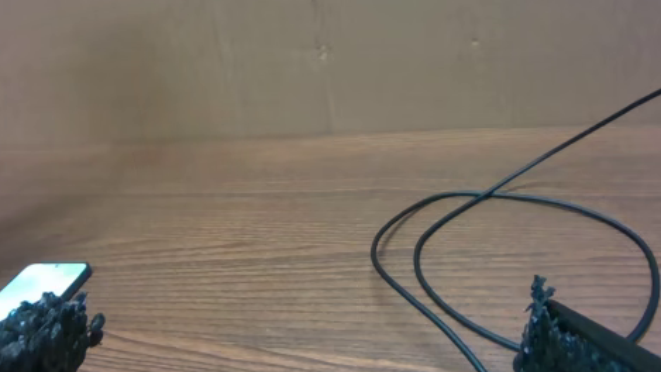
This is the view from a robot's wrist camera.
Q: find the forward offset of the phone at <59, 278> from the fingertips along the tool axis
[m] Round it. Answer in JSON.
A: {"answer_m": 0.27}
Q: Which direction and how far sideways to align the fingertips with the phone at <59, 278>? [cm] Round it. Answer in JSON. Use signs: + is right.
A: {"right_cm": -23}
